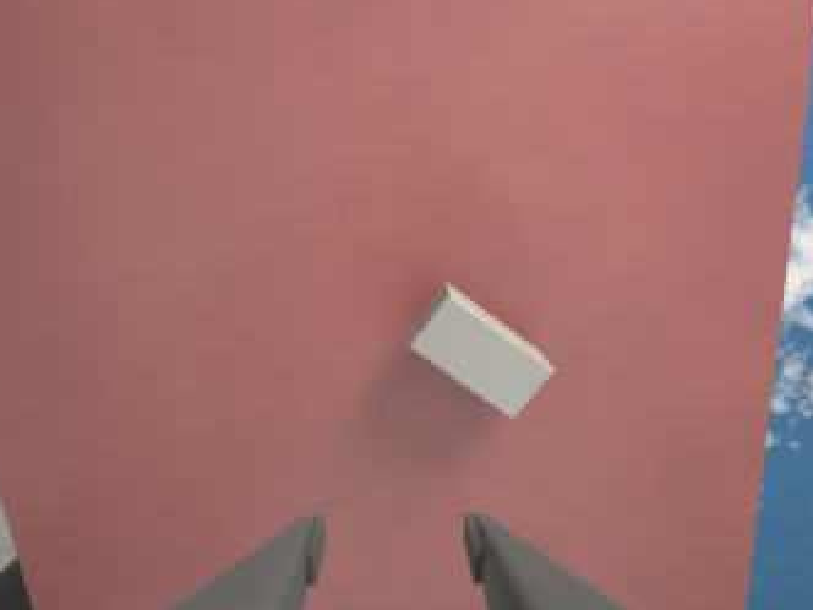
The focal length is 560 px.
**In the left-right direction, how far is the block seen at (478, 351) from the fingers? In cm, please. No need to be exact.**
3 cm to the right

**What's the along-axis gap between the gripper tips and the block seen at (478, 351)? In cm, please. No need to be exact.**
8 cm

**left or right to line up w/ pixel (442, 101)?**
right

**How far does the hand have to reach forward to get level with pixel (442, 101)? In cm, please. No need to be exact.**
10 cm

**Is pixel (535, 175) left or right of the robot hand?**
right

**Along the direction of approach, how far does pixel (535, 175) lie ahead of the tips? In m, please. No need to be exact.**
0.10 m

